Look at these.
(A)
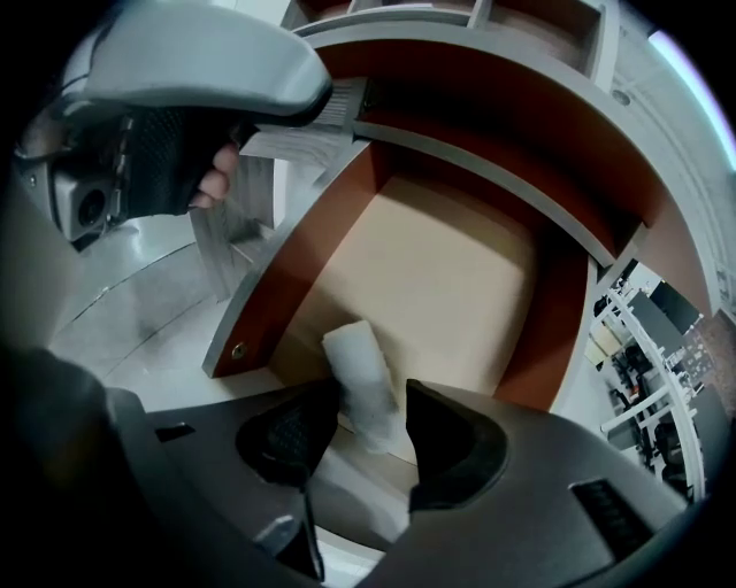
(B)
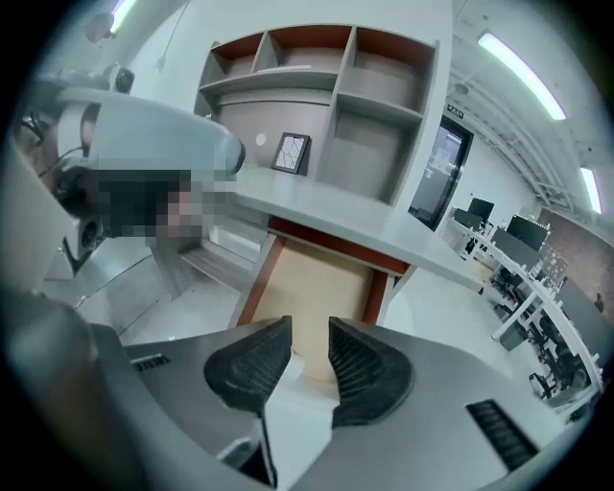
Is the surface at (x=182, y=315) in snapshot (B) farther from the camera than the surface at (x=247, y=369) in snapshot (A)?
yes
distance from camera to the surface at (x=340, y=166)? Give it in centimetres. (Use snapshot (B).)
50.0 cm
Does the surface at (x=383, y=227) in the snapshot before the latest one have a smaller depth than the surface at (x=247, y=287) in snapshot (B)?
yes
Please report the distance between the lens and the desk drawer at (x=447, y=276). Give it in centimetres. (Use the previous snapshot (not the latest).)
13.4 cm
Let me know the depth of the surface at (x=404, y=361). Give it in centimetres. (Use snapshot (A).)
12.5 cm
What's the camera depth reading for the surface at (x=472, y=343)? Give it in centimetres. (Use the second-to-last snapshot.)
12.2 cm
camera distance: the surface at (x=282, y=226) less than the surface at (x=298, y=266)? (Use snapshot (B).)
yes
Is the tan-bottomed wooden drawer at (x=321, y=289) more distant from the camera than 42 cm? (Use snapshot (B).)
no
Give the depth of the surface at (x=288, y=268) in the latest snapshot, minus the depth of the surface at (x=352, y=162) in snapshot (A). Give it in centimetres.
15.1 cm
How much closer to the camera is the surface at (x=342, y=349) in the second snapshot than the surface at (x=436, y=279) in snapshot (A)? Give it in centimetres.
4.8 cm
